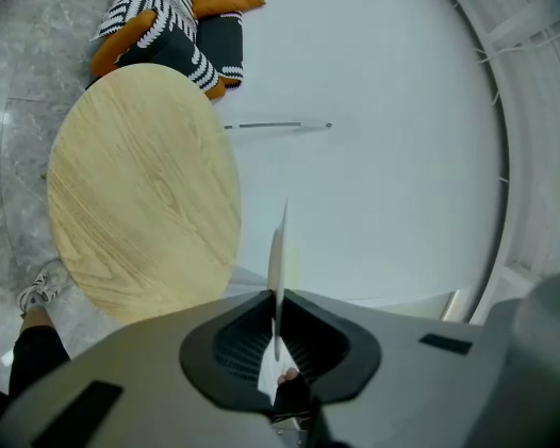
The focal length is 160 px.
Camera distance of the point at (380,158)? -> 77.3 cm
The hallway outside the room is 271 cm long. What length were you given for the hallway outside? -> 271 cm.
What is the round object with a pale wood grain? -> It looks like a round wooden tabletop.
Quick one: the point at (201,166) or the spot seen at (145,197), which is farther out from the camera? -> the point at (201,166)
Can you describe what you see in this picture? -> Your gripper is in front of a large white surface, with a round wood-grain top, patterned black and white fabric with orange pieces, and a person's leg and shoe on a grey floor to the left.
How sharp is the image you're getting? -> Somewhat soft and slightly blurry.
